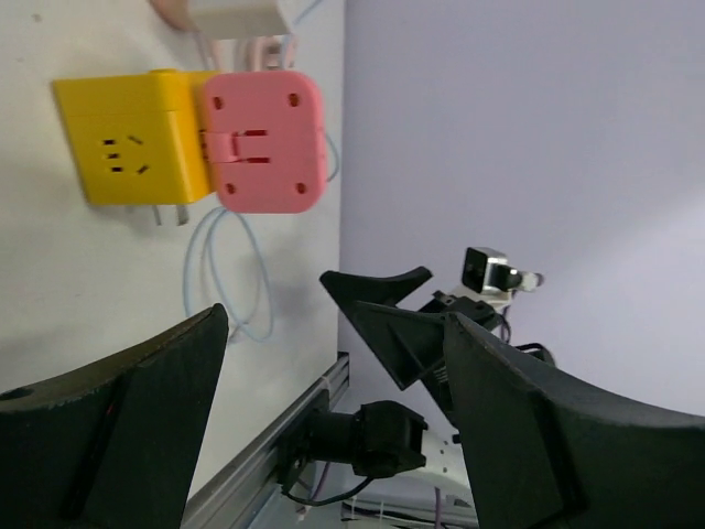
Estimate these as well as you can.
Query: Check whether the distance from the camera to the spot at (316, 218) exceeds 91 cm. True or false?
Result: False
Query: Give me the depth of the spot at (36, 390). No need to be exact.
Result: Approx. 8 cm
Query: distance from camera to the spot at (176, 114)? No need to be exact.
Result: Approx. 19 cm
